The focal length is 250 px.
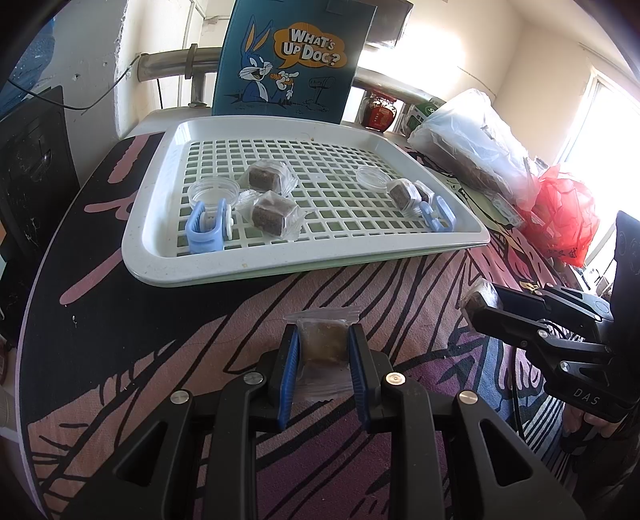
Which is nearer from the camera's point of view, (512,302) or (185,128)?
(512,302)

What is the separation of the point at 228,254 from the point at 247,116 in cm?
24.6

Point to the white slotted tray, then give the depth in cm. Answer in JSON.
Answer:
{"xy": [152, 256], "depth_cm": 10.0}

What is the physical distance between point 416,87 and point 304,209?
2.038 feet

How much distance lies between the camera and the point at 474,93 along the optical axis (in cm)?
32.0

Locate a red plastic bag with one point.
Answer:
(560, 218)

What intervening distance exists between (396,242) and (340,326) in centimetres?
6.8

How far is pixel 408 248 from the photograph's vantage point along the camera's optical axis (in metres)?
0.152

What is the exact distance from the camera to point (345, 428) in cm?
10.5

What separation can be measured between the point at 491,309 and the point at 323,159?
241 millimetres

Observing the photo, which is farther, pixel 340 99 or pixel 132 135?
pixel 340 99

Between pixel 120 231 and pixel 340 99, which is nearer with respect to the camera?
pixel 120 231

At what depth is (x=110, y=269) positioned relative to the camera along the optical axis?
0.121 m

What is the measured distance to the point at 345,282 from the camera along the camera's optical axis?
17.1cm

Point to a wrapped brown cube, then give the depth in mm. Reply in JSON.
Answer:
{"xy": [322, 347], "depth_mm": 111}

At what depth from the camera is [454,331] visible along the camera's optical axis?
6.53 inches

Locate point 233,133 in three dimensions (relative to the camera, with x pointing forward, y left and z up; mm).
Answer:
(262, 111, 170)

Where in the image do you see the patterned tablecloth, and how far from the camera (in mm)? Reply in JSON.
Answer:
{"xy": [159, 320], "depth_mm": 115}

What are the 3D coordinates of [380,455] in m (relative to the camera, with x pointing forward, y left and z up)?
(0.097, -0.030, -0.096)

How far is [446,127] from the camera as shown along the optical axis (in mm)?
434

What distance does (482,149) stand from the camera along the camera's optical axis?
0.408m
